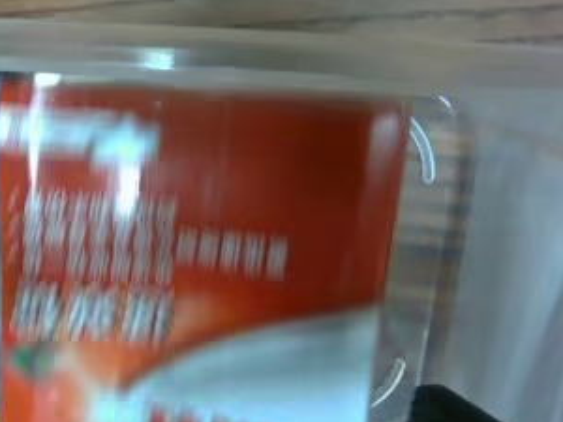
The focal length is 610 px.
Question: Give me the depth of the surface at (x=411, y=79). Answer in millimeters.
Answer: 170 mm

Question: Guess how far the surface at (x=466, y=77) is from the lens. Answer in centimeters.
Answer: 17.1 cm

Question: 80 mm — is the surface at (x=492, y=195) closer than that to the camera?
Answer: nope

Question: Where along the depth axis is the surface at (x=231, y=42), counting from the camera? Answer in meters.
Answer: 0.166 m

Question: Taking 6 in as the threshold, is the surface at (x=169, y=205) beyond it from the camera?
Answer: nope

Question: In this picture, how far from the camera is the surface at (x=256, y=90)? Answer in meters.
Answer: 0.098 m

